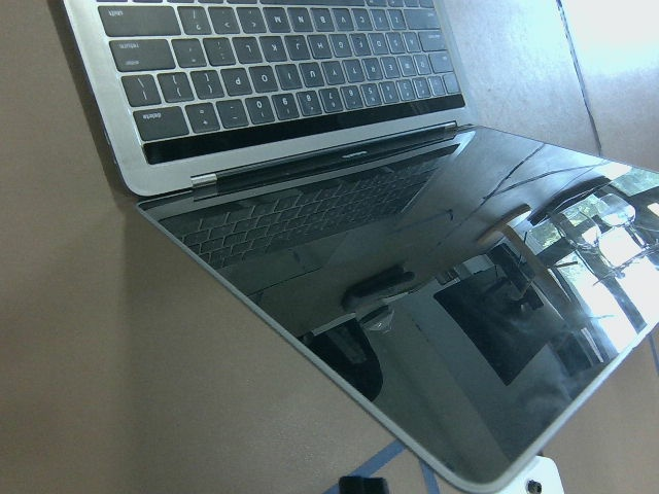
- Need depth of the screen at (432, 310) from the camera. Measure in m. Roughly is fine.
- The camera is 0.16 m from the screen at (432, 310).
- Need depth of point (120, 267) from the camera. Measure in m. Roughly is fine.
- The camera is 0.24 m from point (120, 267).
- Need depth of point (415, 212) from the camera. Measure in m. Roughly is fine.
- The camera is 0.24 m from point (415, 212).
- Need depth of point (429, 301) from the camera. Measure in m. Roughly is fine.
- The camera is 0.17 m from point (429, 301).
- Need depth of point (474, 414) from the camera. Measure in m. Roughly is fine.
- The camera is 0.12 m from point (474, 414).
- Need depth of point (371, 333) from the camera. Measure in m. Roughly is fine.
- The camera is 0.15 m from point (371, 333).
